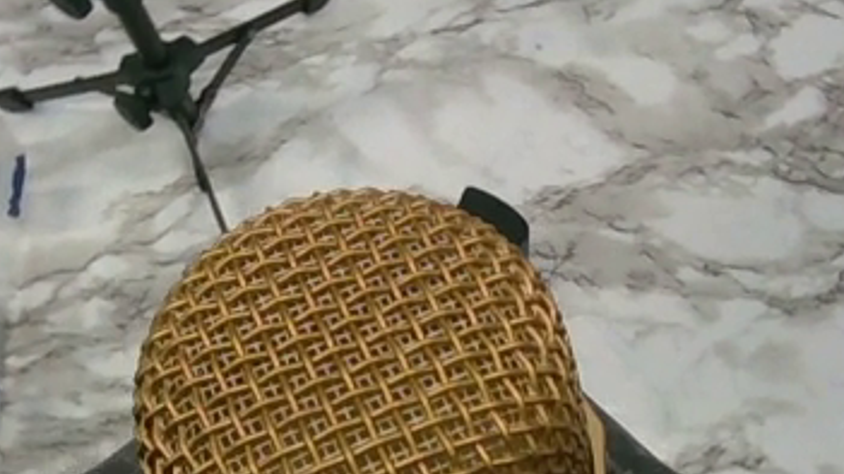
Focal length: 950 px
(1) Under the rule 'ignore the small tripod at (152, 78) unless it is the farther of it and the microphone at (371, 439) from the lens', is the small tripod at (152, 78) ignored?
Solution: no
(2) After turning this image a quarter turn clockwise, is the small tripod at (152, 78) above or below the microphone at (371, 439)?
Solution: above
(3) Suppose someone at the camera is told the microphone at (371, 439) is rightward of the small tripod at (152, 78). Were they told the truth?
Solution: yes
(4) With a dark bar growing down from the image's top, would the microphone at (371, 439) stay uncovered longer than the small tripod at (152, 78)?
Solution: yes
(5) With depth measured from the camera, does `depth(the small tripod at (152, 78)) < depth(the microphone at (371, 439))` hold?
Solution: no
